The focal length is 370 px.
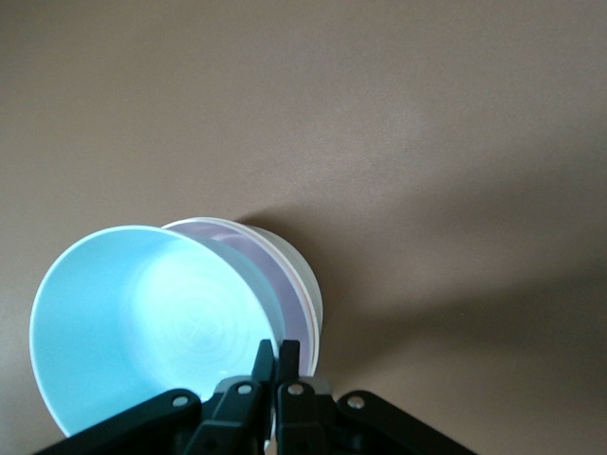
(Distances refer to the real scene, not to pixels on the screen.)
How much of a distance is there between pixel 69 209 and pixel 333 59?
0.23 metres

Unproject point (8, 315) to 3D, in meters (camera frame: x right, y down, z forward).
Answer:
(-0.263, 0.076, 0.322)

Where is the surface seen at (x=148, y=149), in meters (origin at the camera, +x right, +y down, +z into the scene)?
(-0.111, -0.056, 0.257)

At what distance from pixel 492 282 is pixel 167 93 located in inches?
9.16

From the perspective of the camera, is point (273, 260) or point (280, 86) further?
point (280, 86)

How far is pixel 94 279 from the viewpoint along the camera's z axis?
18.6cm

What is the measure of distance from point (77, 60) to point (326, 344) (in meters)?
0.27

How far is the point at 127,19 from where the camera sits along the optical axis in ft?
0.82

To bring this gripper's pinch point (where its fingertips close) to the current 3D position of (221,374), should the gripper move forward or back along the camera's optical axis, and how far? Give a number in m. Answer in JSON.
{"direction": "forward", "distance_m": 0.043}

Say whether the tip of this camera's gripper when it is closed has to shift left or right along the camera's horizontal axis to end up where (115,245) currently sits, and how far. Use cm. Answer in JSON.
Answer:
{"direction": "left", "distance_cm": 8.1}

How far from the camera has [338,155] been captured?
212mm

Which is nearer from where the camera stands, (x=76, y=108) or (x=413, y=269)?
(x=413, y=269)

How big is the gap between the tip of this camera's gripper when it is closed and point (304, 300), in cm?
3.3

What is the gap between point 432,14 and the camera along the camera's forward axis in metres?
0.19

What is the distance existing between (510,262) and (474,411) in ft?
0.28

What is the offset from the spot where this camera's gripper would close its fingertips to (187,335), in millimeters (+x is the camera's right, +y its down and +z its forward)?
(-57, 1, 46)

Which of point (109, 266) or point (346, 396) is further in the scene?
point (109, 266)

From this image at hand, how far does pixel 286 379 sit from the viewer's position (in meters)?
0.12

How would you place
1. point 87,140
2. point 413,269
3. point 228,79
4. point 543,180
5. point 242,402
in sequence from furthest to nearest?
point 87,140 > point 228,79 > point 413,269 > point 543,180 > point 242,402

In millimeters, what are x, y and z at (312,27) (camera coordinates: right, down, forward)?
(4, -115, 208)

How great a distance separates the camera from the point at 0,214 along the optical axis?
31.3 centimetres

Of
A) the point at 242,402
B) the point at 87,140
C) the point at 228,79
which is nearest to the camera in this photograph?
the point at 242,402

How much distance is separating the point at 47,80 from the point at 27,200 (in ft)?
0.32

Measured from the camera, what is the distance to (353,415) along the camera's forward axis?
10.4cm

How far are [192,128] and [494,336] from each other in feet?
0.72

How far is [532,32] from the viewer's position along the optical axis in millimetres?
173

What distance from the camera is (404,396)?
0.21 meters
